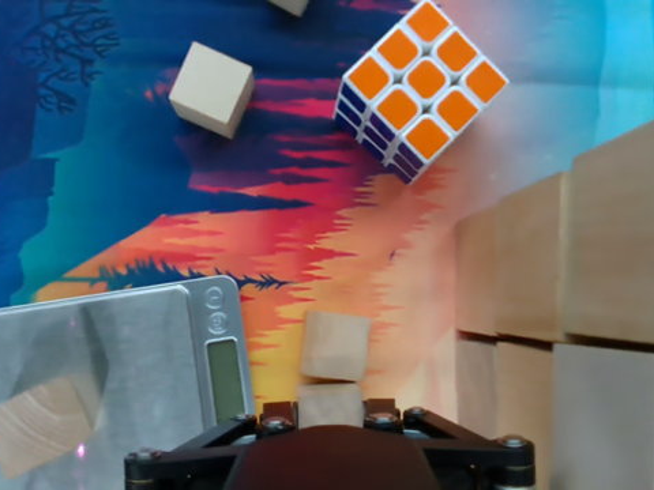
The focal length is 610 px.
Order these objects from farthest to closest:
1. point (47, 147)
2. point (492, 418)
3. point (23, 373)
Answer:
point (47, 147) → point (23, 373) → point (492, 418)

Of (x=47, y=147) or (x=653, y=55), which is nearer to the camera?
(x=47, y=147)

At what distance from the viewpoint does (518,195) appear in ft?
0.81

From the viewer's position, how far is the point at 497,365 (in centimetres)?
26.2

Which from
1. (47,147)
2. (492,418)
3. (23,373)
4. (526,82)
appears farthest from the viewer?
(526,82)

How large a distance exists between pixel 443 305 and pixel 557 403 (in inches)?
5.01

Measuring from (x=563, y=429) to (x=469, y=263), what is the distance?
120 mm

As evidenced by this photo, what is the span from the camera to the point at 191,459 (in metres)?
0.13

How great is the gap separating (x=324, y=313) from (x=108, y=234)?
0.12 meters

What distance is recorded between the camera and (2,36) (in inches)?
12.52

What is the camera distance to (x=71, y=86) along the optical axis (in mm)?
319

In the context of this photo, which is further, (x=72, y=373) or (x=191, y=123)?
(x=191, y=123)

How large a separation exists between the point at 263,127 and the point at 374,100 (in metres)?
0.07

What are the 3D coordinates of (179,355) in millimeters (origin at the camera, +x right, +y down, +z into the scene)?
(-72, 54, 299)

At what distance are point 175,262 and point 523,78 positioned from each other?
8.36 inches

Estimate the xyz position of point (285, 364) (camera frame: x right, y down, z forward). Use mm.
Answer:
(-21, 61, 315)

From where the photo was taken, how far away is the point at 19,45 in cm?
31.8

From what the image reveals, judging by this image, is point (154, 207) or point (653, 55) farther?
point (653, 55)

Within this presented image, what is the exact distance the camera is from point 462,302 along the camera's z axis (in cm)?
31.4

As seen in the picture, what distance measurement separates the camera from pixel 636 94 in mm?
343

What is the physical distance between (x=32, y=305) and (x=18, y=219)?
0.151ft

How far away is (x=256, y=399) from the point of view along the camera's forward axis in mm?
312

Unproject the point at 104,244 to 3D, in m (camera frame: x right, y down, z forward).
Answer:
(-0.113, 0.000, 0.313)
